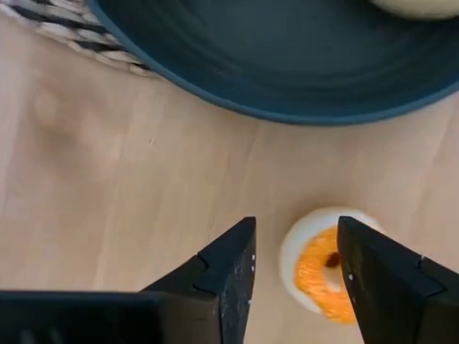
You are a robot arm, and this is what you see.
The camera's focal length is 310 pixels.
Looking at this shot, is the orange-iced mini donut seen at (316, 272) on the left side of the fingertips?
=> no
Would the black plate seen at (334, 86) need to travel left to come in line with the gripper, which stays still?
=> yes
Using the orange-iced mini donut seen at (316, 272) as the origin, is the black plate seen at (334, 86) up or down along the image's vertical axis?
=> up
